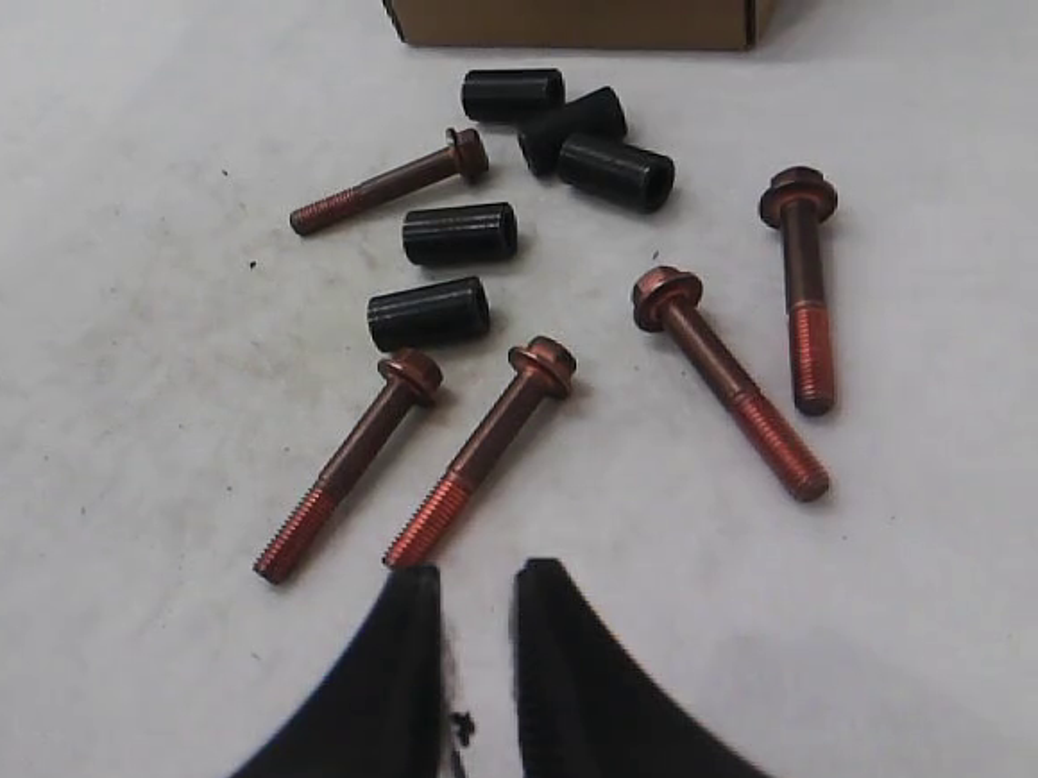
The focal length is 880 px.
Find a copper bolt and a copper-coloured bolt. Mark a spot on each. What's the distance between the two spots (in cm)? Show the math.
Copper bolt: at (412, 374), depth ≈ 22.5 cm
Copper-coloured bolt: at (666, 295), depth ≈ 21.6 cm
Gap across the image ≈ 6.6 cm
Depth gap = 22.5 − 21.6 = 0.9 cm
Distance = √(gap across the image² + depth gap²) = √(6.6² + 0.9²) = 6.7 cm
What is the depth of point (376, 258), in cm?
27.3
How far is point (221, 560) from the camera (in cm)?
22.6
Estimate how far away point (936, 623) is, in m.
0.169
